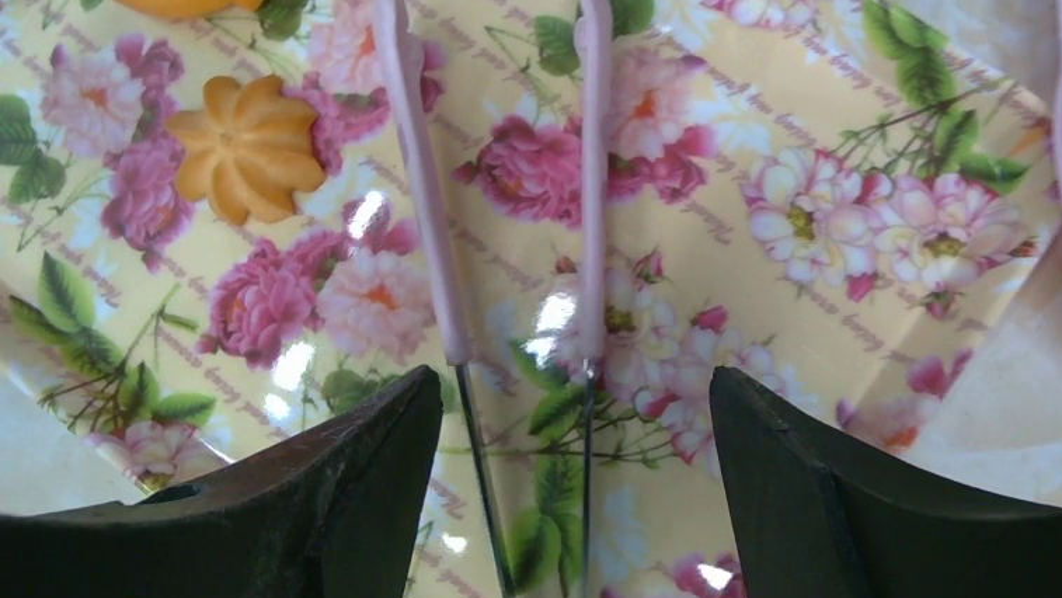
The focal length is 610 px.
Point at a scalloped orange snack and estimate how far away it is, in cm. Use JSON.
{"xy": [250, 164], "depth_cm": 16.1}
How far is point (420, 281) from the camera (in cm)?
16.7
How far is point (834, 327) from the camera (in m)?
0.16
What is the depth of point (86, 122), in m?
0.18
